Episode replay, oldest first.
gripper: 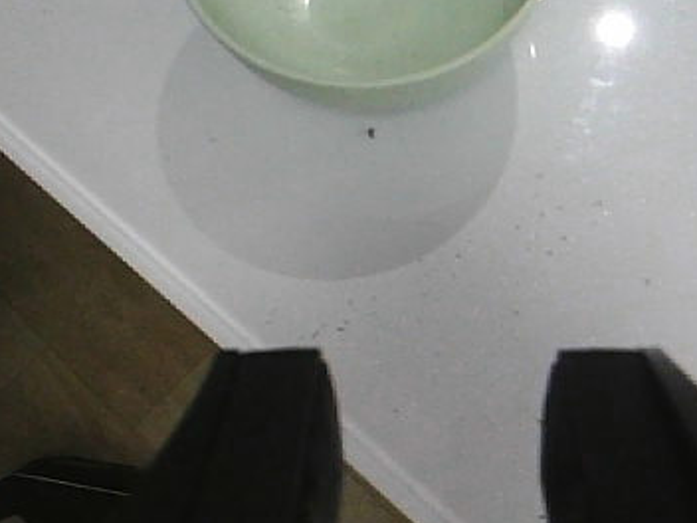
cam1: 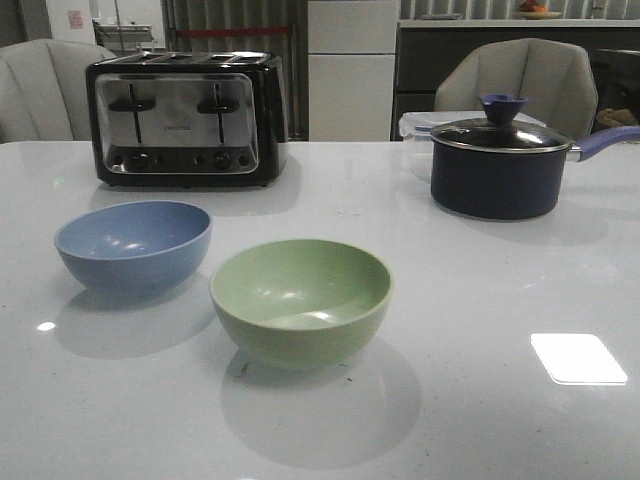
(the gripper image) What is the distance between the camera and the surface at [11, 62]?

38.7 cm

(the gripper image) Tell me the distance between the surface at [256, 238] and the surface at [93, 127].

7.9 cm

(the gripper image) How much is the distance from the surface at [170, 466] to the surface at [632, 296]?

26.7 cm

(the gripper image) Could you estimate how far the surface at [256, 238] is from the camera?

35.4 cm

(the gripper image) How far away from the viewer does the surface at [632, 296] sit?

33.5 cm

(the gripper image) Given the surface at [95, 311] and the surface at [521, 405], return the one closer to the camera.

the surface at [521, 405]

